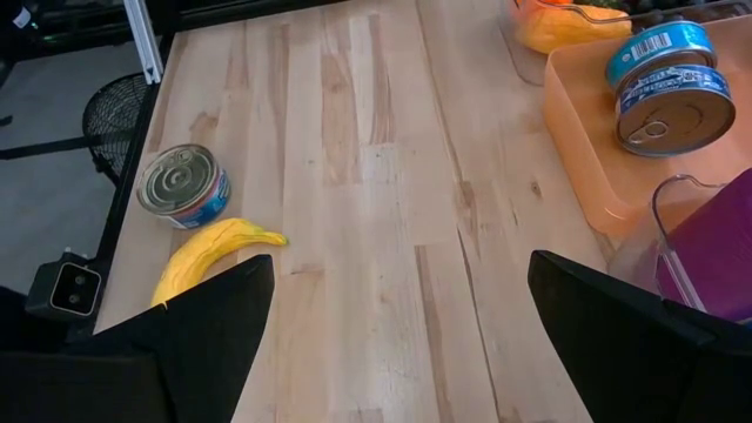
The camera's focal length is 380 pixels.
Image vertical correction to aim the gripper at the blue food can @ x=675, y=42	up
the orange bin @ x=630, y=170 distance (gripper tips)	363mm
the blue food can @ x=675, y=42 lateral side vs the fingertips	right
the blue food can @ x=675, y=42 camera distance	337mm
